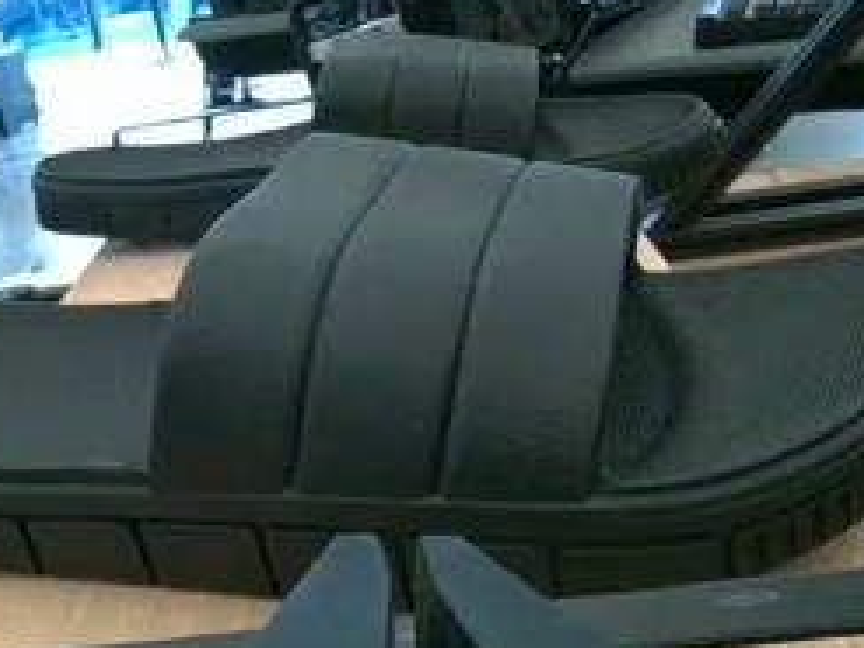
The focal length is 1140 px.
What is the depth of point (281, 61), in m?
1.210
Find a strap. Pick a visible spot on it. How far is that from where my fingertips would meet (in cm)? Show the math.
Where the fingertips would meet: pixel (398, 574), depth ≈ 11.0 cm
Strap: pixel (435, 89), depth ≈ 37.5 cm
Forward = object depth − fingertip depth = 37.5 − 11.0 = 26.5 cm
Right of the fingertips ≈ 3.7 cm
Down from the fingertips ≈ -11.4 cm
Total distance = √(forward² + right² + down²) = √(26.5² + 3.7² + (-11.4)²) = 29.1 cm
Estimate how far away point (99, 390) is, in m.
0.233
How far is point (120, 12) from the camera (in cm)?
480.7
